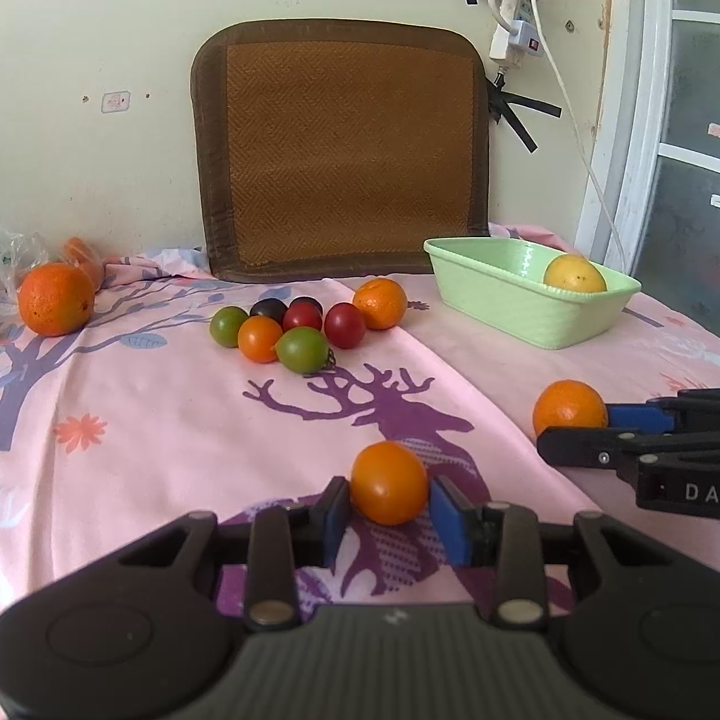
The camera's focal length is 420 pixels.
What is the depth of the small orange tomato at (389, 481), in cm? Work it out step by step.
Physical span ≈ 3.2 cm
Endpoints: (389, 440), (389, 526)
Span in the image = 526 - 440 = 86 px
Distance from the camera = focal length · physical span / span in the image = 420 · 3.2 / 86 = 15.6 cm
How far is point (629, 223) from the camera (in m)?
0.614
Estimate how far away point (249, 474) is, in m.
0.175
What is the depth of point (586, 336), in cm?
33.8
